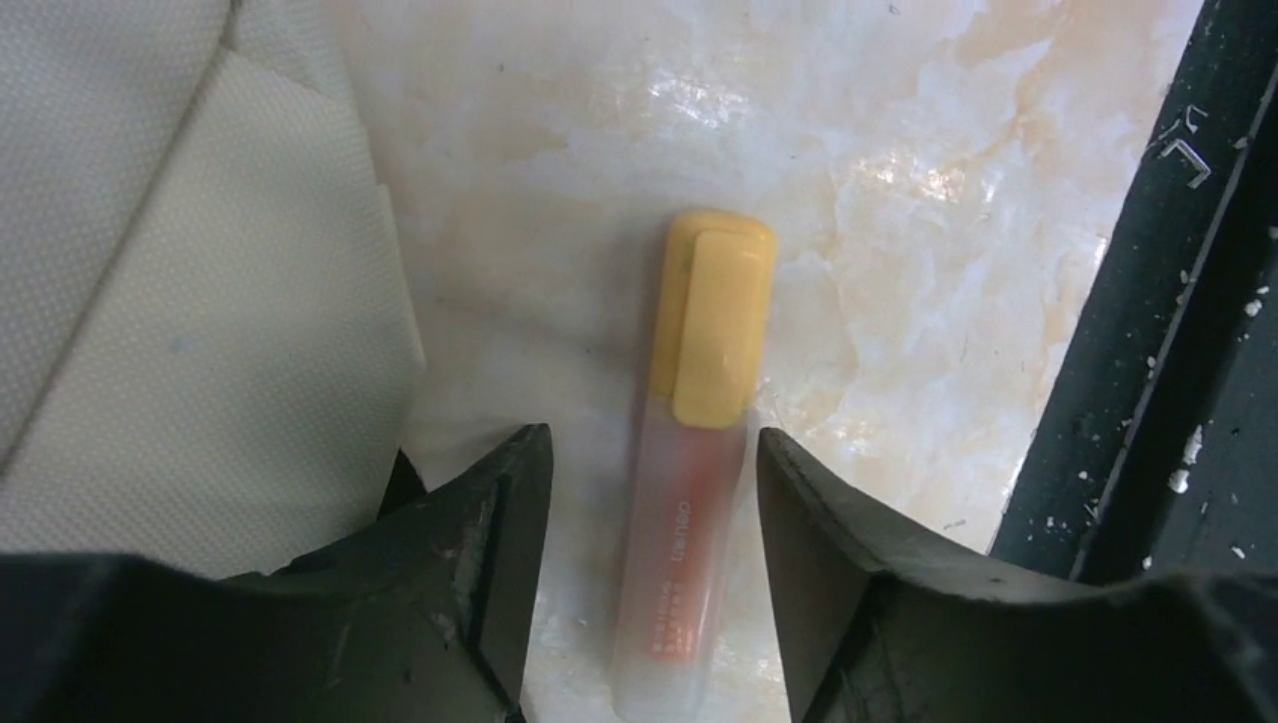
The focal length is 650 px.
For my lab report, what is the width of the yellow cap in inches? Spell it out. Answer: One inch
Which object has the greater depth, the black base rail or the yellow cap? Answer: The black base rail
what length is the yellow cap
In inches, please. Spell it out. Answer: Two inches
